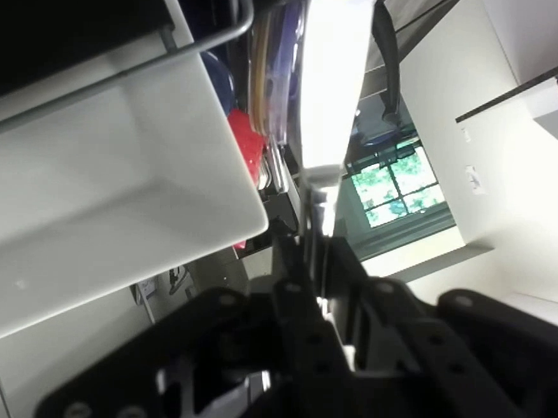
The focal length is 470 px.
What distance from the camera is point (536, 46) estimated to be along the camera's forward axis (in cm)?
361.9

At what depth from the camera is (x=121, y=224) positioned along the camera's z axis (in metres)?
0.202

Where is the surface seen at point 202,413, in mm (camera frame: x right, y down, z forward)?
(-18, 48, 109)

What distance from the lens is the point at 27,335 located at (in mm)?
711

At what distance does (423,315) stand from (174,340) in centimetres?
5.9

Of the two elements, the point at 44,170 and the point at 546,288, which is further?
the point at 546,288

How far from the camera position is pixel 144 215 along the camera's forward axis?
202mm

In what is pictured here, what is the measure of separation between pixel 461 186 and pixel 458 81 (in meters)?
1.074

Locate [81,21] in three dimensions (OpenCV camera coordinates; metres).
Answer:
(-0.082, -0.078, 0.188)

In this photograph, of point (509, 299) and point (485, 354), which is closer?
point (485, 354)

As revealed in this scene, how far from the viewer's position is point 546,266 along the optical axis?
4.120 meters

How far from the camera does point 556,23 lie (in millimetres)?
3396

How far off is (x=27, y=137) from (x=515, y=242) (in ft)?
15.645

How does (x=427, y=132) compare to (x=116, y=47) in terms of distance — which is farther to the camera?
(x=427, y=132)

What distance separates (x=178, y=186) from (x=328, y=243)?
0.253 ft

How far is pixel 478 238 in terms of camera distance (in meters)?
4.950

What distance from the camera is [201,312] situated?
0.112 metres
